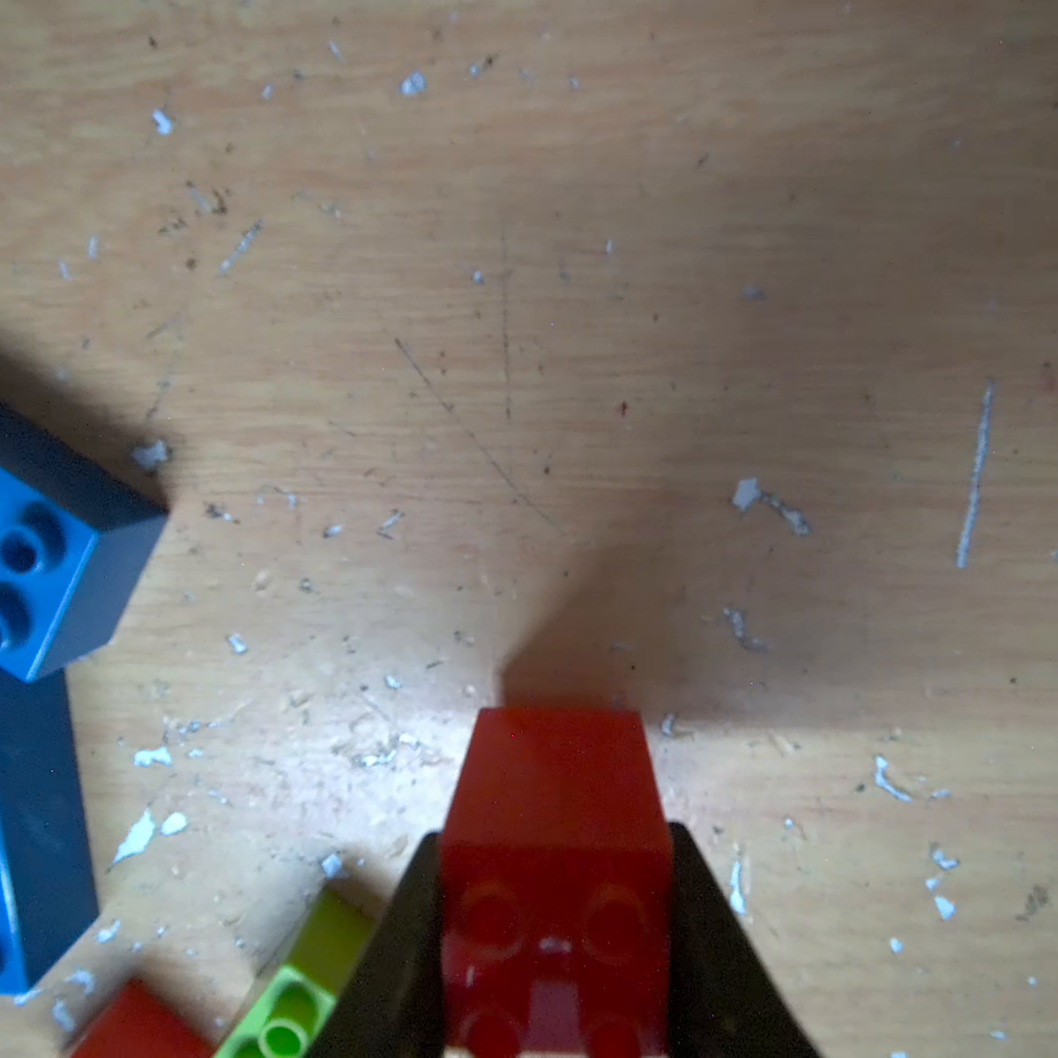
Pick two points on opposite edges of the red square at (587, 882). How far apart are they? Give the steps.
True size ~ 2.9 cm
Edge pixels: (441, 882), (670, 882)
Apparent size = 670 - 441 = 229 px
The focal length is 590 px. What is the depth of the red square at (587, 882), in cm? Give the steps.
Depth = focal length * true size / apparent size = 590 * 2.9 / 229 = 7.5 cm
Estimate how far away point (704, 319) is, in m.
0.108
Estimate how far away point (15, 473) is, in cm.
10.0
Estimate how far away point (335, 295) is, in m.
0.111
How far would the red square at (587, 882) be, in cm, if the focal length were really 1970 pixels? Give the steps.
Depth = focal length * true size / apparent size = 1970 * 2.9 / 229 = 24.9 cm
